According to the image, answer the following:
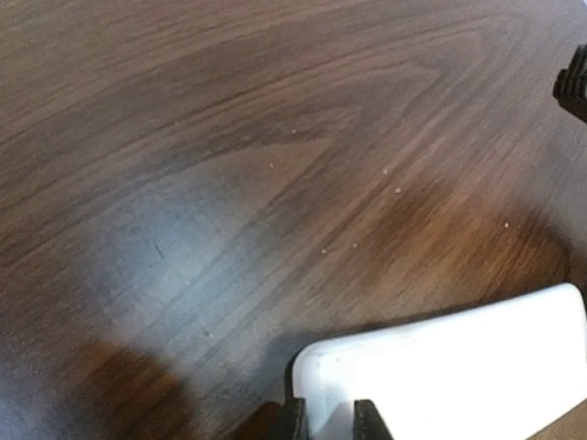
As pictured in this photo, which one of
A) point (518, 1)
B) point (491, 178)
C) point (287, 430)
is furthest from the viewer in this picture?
point (518, 1)

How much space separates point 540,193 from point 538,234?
2.5cm

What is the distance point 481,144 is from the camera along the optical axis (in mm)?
172

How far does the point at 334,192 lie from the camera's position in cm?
13.6

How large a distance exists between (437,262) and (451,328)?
0.032 metres

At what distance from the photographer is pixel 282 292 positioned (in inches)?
4.66

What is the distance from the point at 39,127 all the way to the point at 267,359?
10.1cm

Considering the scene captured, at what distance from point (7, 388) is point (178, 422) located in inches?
1.95

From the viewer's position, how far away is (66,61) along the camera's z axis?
11.6 cm

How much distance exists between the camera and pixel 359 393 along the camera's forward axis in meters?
0.099

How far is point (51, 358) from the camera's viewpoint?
90 millimetres

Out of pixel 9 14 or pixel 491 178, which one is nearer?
pixel 9 14

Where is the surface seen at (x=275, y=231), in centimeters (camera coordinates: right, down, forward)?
(-0.6, 0.3, 12.4)

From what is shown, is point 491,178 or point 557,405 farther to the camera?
point 491,178

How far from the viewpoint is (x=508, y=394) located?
11.2 cm

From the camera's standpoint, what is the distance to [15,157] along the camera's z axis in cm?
10.2

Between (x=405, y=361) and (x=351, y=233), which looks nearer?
(x=405, y=361)

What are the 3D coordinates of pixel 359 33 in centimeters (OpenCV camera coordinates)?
(2.9, -8.6, 16.7)

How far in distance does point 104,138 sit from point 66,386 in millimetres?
74

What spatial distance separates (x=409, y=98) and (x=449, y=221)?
0.189 feet

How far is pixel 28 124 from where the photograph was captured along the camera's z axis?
106 mm

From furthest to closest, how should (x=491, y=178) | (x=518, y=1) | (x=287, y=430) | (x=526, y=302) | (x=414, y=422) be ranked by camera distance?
(x=518, y=1)
(x=491, y=178)
(x=526, y=302)
(x=414, y=422)
(x=287, y=430)

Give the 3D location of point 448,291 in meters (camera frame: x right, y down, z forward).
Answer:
(0.058, 0.027, 0.139)
